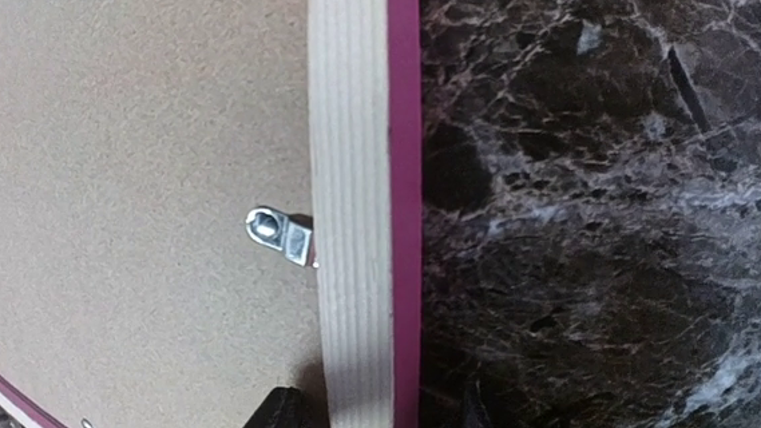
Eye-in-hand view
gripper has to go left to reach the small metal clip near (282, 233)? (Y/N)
Y
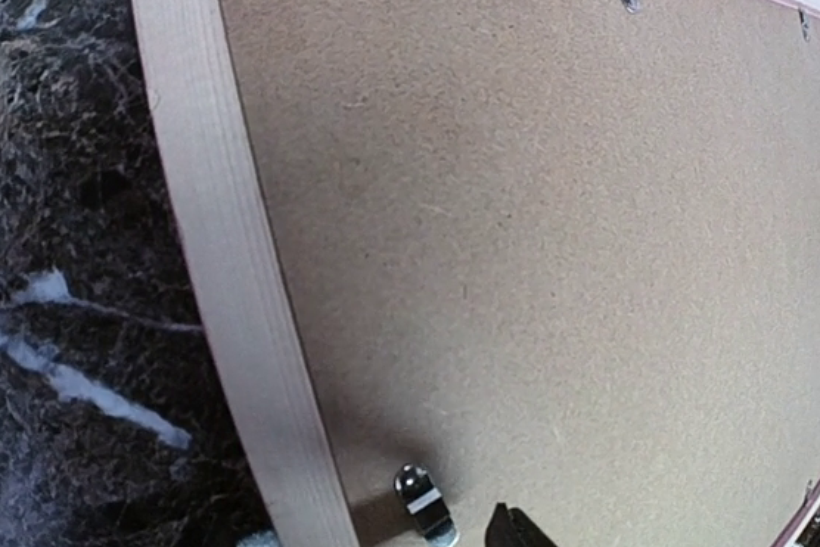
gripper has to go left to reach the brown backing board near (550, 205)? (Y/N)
N
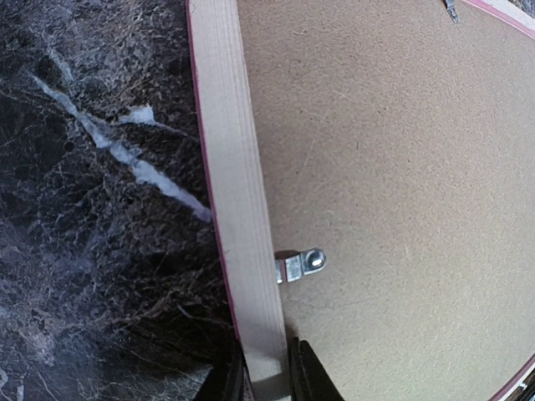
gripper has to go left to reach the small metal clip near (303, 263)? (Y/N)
N
